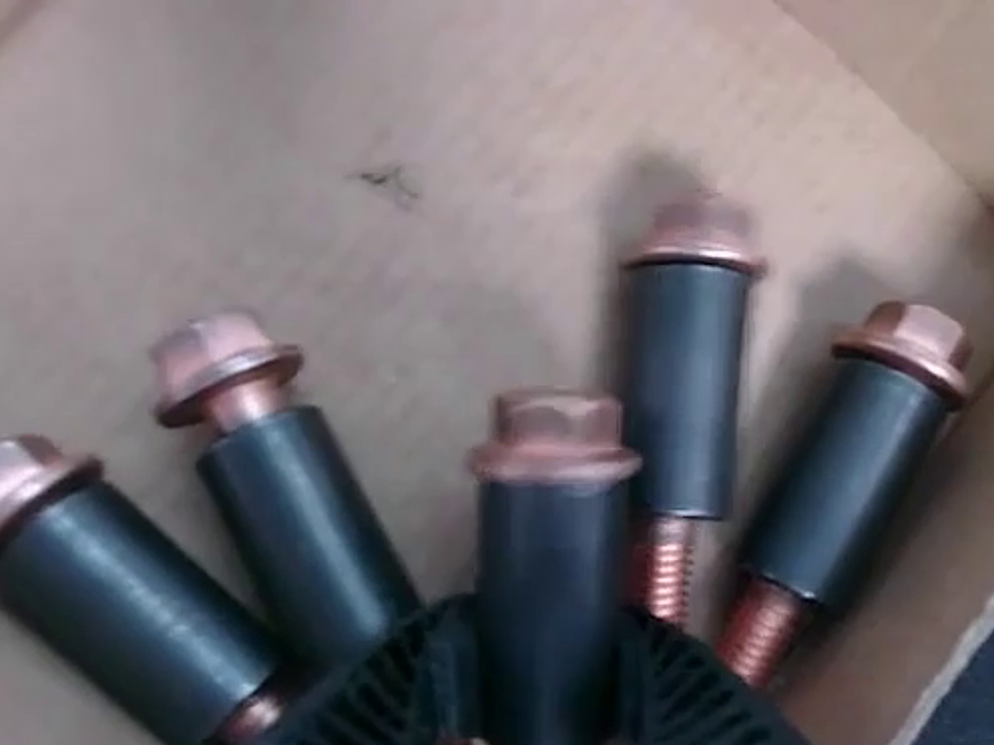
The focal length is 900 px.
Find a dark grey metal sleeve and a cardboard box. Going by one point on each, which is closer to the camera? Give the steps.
Dark grey metal sleeve: at (87, 573), depth ≈ 11.7 cm
Cardboard box: at (145, 165), depth ≈ 13.8 cm
Comparison: 11.7 < 13.8
Answer: dark grey metal sleeve
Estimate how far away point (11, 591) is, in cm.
11.9
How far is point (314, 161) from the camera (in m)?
0.142
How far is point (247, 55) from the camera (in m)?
0.141
